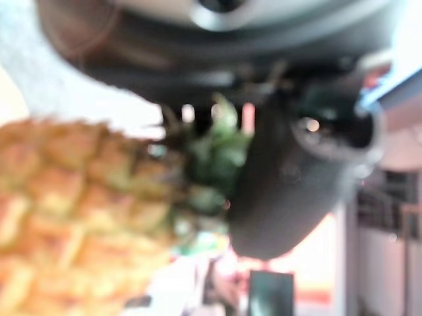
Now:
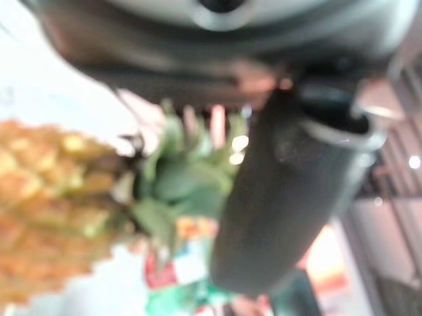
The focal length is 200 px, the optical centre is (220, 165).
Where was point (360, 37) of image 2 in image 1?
on the gripper
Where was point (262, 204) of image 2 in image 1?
on the gripper
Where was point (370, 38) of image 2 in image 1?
on the gripper
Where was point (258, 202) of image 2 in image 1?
on the gripper
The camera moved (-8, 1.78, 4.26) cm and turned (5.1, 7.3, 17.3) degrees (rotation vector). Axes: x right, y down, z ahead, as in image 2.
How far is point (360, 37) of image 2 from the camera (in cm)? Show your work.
Match in image 1: it moves with the camera, so can't triangulate
Depth ≈ 4.2 cm
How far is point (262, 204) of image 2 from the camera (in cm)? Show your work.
Match in image 1: it moves with the camera, so can't triangulate
Depth ≈ 6.2 cm
